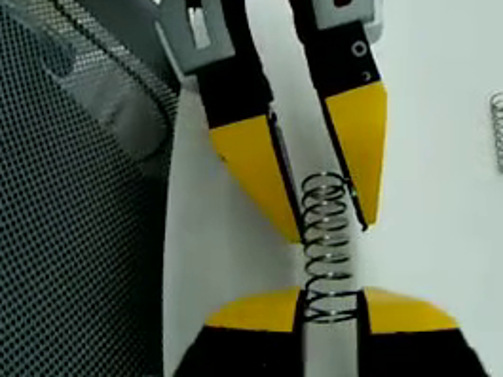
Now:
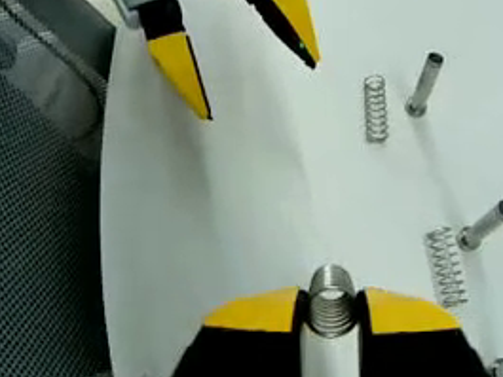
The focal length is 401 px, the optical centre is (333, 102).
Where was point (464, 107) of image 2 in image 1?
out of view
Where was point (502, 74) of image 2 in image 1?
out of view
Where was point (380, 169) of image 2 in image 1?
out of view
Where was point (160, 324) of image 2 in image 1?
out of view
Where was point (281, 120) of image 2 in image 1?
[394, 146]
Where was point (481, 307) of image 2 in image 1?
out of view
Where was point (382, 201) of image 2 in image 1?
out of view
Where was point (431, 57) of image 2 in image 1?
out of view
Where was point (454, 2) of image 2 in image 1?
out of view
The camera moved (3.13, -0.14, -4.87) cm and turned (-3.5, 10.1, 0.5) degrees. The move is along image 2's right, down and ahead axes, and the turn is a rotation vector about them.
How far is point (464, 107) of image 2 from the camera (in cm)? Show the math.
In image 1: out of view, so can't triangulate
Estimated depth ≈ 30.4 cm
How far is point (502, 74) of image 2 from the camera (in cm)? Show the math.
In image 1: out of view, so can't triangulate
Estimated depth ≈ 32.7 cm
